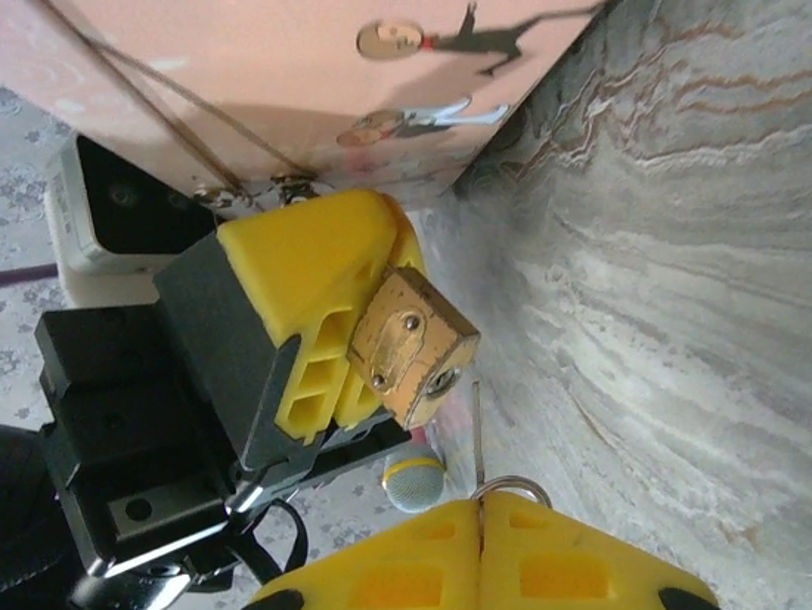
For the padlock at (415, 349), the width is 24 millimetres.
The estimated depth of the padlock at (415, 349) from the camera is 113 millimetres.
